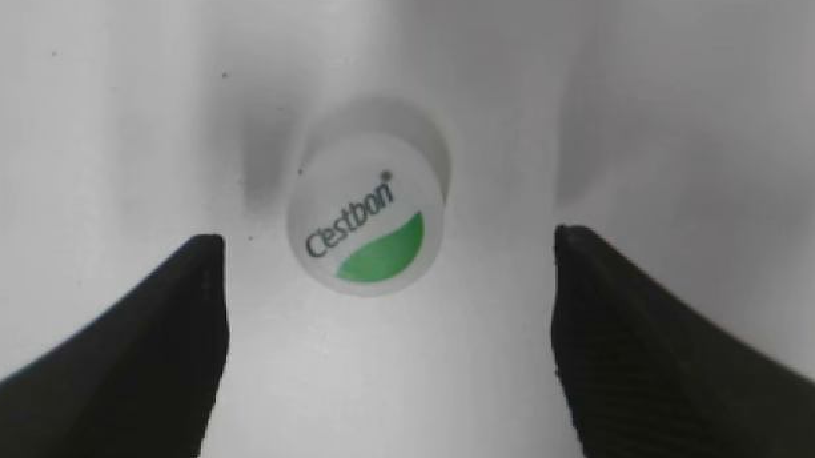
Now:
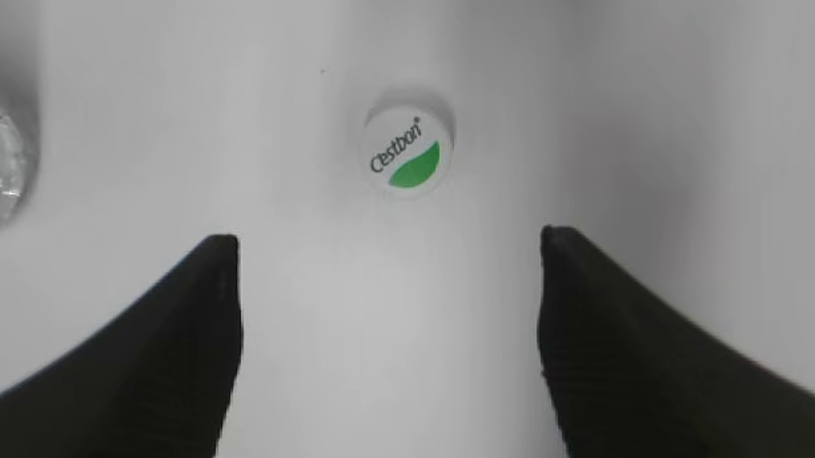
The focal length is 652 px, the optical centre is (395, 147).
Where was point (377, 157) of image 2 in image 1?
[317, 235]
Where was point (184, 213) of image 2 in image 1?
[13, 287]
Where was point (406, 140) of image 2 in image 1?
[368, 208]
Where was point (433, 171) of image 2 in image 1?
[412, 257]
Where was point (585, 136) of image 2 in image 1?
[664, 192]
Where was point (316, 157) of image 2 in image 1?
[220, 210]
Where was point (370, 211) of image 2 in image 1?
[311, 290]
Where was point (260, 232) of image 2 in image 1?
hidden
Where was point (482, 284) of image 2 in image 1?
[482, 395]
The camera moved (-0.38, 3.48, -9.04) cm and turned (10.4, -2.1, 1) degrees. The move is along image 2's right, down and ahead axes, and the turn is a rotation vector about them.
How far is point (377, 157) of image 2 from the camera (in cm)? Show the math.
In image 1: (317, 235)
Lens distortion: small
Without the rotation = (317, 235) rotated by (-10.4, 2.1, -1) degrees = (341, 361)
Shift in y = 361 - 157 = 204 px
Pixels from centre = 361 - 147 = 214 px
Depth = (focal length * move down - pixels from centre * move ahead) / shift = (652 * 3.48 - 214 * (-9.04)) / 204 = (2268.96 - (-1934.56)) / 204 = 4203.52 / 204 = 20.6 cm
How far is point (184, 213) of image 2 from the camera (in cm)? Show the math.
In image 1: (13, 287)
Lens distortion: small
Without the rotation = (13, 287) rotated by (-10.4, 2.1, -1) degrees = (27, 420)
Shift in y = 420 - 213 = 207 px
Pixels from centre = 420 - 147 = 273 px
Depth = (focal length * move down - pixels from centre * move ahead) / shift = (652 * 3.48 - 273 * (-9.04)) / 207 = (2268.96 - (-2467.92)) / 207 = 4736.88 / 207 = 22.9 cm
